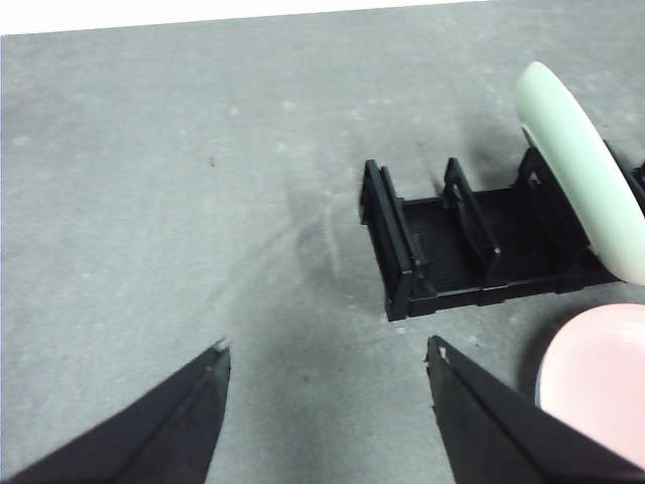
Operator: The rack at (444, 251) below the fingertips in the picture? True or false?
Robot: false
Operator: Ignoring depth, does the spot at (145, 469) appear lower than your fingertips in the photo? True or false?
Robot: true
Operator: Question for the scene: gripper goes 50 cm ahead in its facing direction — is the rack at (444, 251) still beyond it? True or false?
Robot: false
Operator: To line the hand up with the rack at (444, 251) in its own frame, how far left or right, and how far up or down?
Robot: 4.2 in right; 3.5 in down
